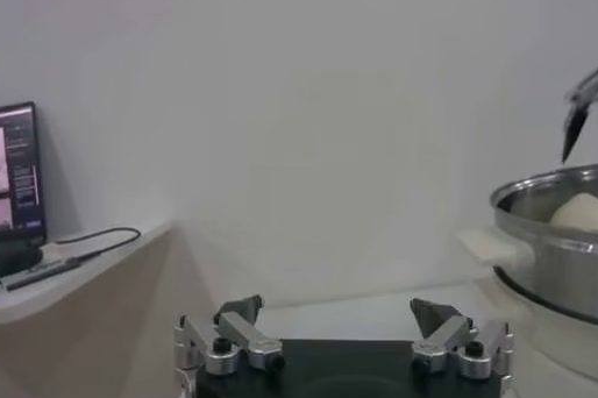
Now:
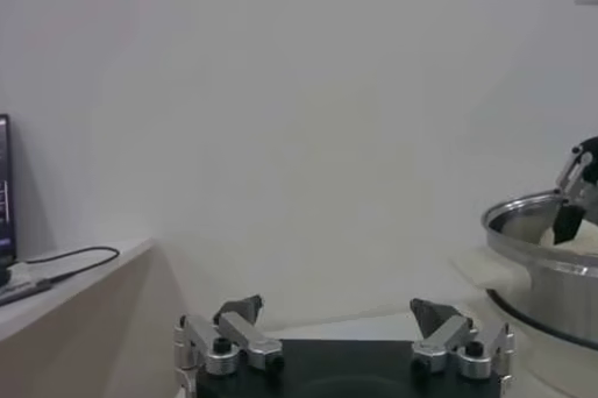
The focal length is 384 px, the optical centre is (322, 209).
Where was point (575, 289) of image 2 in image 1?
[579, 265]
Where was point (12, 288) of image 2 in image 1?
[44, 265]
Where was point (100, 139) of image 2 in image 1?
[120, 124]
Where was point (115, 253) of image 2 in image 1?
[137, 233]
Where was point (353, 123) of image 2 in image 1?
[366, 104]
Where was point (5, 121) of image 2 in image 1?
[31, 109]
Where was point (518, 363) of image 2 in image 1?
[524, 339]
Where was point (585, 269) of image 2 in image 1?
[591, 246]
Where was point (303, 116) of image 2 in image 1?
[316, 98]
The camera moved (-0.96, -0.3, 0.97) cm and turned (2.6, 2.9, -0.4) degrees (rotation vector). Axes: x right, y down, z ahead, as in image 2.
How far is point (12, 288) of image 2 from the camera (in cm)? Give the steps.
In image 1: (44, 265)
Lens distortion: small
With the camera's turn undone = (44, 265) rotated by (-2.6, -2.9, 0.4) degrees = (10, 283)
Shift in y = 283 - 288 = -5 px, too small to triangulate
Depth by eye ≈ 46.2 cm
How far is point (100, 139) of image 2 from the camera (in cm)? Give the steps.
In image 1: (120, 124)
Lens distortion: small
With the camera's turn undone = (120, 124) rotated by (-2.6, -2.9, 0.4) degrees = (97, 138)
Shift in x = 97 - 100 = -3 px, too small to triangulate
Depth by eye ≈ 67.7 cm
